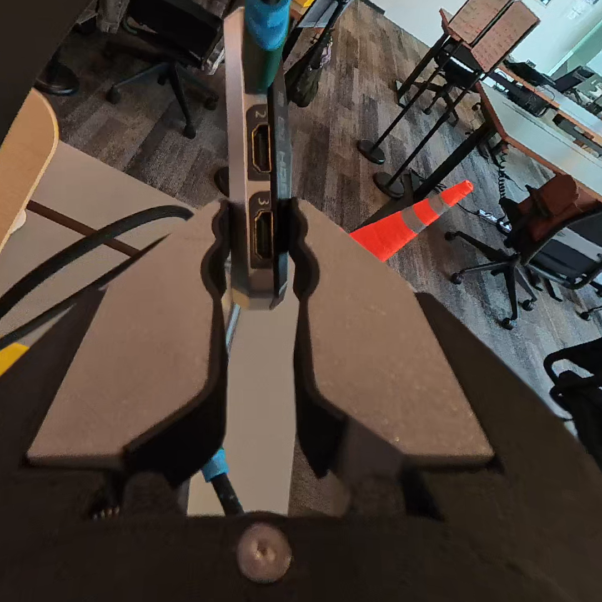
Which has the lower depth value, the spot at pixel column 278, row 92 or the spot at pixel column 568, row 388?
Pretty sure it's the spot at pixel column 278, row 92.
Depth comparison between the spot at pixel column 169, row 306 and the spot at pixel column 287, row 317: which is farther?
The spot at pixel column 287, row 317.
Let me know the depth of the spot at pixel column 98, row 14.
Roughly 160.8 cm from the viewpoint.
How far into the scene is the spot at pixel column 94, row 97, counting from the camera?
The camera is 194.9 cm from the spot at pixel column 94, row 97.
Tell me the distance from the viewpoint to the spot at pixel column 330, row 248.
Somewhere near 10.9 cm.
